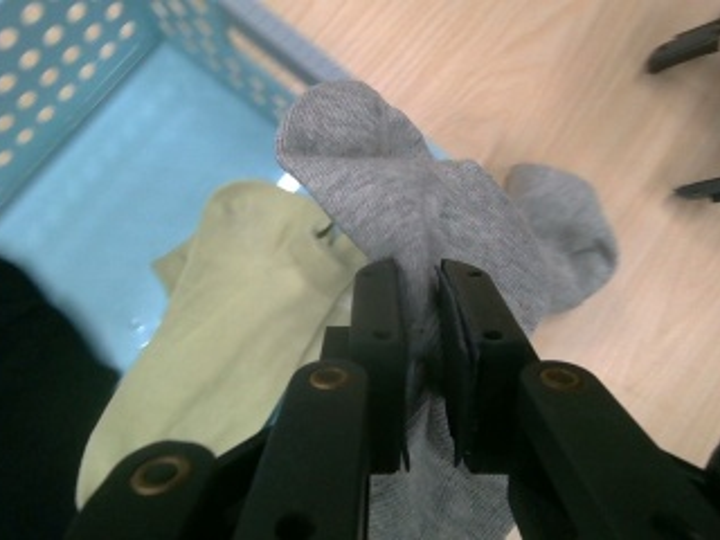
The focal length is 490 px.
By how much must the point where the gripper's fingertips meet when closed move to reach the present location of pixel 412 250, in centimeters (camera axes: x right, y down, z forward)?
(-0.1, -1.2, -0.9)

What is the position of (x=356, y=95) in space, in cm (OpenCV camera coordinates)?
(-0.1, -4.1, 11.5)

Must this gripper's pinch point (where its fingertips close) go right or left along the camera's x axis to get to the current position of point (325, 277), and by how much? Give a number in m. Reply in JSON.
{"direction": "left", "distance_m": 0.030}

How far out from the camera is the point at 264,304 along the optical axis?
0.857 ft

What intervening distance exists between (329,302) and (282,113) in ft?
0.339

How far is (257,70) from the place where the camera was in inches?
9.30

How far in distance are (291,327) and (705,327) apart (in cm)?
26.4

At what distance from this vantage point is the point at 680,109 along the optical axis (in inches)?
12.53

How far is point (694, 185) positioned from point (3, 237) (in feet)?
1.295

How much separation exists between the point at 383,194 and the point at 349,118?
23 millimetres

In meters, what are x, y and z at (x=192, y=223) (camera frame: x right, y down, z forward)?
(-0.092, -0.026, 0.272)

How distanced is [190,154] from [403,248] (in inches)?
8.24

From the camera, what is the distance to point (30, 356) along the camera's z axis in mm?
241

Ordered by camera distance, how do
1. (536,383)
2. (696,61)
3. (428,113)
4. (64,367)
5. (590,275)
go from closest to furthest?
1. (536,383)
2. (64,367)
3. (590,275)
4. (428,113)
5. (696,61)

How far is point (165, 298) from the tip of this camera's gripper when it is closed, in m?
0.194

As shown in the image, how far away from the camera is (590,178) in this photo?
0.306m

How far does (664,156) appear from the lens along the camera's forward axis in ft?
1.030

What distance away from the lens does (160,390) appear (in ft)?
0.830

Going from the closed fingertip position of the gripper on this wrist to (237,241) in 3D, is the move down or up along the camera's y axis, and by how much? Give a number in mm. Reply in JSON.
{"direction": "up", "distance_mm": 23}

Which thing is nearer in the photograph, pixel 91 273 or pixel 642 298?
pixel 91 273

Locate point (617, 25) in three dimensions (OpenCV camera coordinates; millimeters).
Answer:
(170, -161, 316)

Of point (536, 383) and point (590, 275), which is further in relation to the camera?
point (590, 275)

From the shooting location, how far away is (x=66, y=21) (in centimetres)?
22.3

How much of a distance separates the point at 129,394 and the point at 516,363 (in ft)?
0.757

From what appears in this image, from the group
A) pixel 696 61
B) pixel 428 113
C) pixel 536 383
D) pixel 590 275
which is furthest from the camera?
pixel 696 61

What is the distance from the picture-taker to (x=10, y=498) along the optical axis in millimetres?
239

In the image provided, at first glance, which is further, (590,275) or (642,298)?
(642,298)
